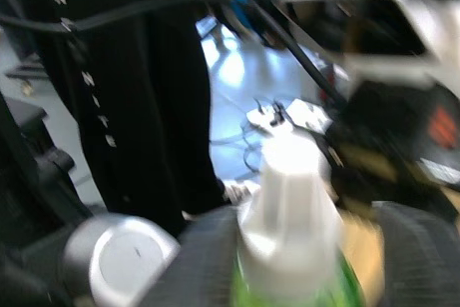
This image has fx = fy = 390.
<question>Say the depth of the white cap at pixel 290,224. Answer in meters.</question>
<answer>About 0.08 m</answer>
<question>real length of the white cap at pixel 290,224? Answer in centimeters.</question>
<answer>About 4 cm</answer>
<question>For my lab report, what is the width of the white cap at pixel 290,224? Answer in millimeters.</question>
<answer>About 23 mm</answer>
